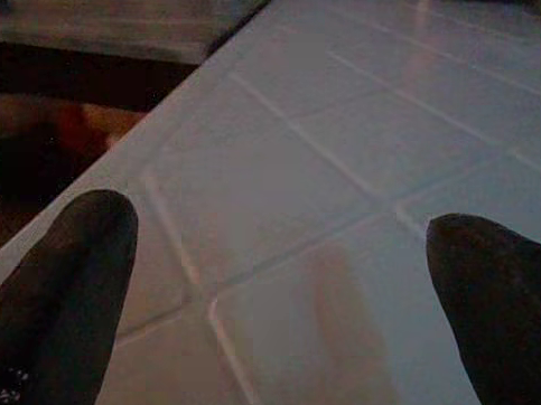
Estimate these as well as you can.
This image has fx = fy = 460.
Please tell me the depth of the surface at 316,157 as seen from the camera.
10.2 inches.

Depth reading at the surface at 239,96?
Looks like 12.8 inches.

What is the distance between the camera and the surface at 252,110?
Estimated at 12.1 inches.

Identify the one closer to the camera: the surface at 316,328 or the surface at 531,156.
That's the surface at 316,328.

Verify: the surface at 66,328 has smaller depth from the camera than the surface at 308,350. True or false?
true

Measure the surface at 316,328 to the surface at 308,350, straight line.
About 0.4 inches apart.

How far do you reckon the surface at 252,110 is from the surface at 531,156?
The distance is about 6.8 inches.

